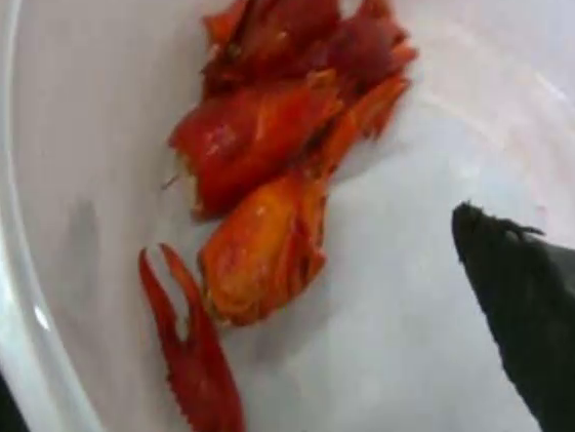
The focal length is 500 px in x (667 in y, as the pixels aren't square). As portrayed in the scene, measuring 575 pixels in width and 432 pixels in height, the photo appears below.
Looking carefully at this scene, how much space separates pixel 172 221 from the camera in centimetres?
16.6

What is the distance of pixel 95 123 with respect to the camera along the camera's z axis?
0.129m

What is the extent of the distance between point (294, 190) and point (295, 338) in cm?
4.1

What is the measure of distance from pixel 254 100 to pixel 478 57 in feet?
0.295

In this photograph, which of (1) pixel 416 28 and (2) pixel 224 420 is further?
(1) pixel 416 28

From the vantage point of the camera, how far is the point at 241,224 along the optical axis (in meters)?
0.145

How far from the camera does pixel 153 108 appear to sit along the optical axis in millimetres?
157

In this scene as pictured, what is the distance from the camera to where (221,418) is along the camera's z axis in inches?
5.74

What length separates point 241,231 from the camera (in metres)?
0.144

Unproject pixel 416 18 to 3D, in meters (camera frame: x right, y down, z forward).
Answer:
(0.048, -0.055, 0.193)

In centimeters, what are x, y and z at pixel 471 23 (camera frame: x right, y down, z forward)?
(6.8, -5.4, 19.2)

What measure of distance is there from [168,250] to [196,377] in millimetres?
33

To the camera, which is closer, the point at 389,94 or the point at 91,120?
the point at 91,120

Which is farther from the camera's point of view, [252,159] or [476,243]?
[252,159]

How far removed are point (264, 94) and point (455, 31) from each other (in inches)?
3.10

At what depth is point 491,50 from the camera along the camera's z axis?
195 mm

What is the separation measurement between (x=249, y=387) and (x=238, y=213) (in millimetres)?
46

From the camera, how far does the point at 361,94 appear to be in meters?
0.187

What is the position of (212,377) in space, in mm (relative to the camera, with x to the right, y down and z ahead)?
(-23, 37, 148)

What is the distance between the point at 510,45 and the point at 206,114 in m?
0.115

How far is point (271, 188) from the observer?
152 mm
